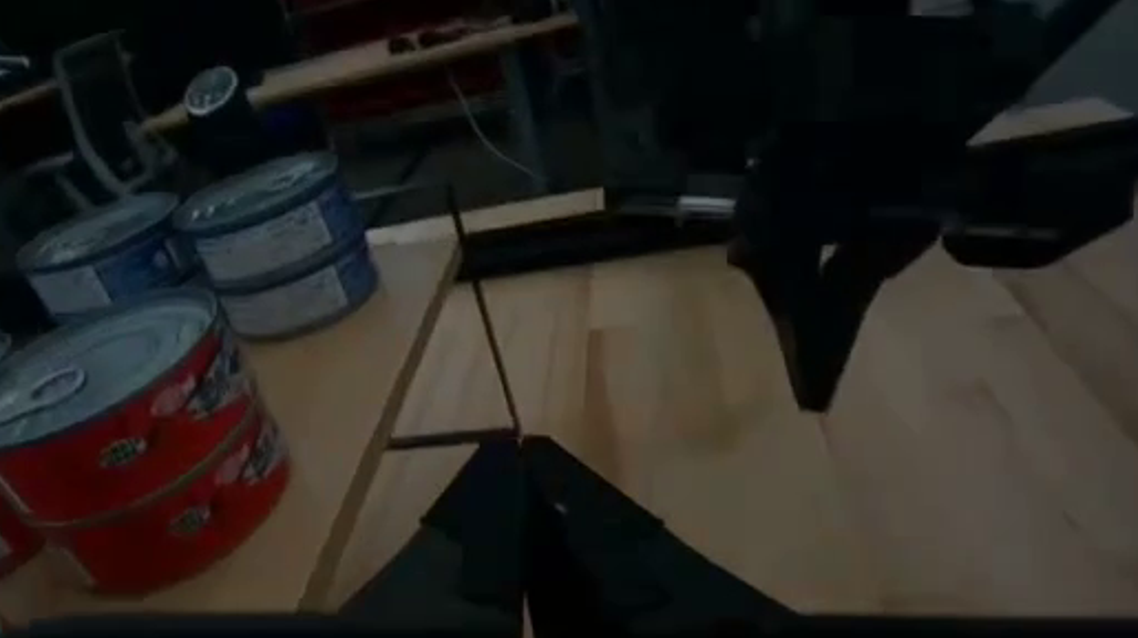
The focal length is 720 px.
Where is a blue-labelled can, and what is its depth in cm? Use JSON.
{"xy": [272, 217], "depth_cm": 31.5}
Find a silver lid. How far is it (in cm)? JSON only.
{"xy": [104, 356], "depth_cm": 21.9}
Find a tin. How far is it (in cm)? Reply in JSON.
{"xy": [104, 409], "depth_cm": 18.9}
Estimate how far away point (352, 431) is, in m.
0.269
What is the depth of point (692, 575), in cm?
6.5
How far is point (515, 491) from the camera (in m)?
0.084
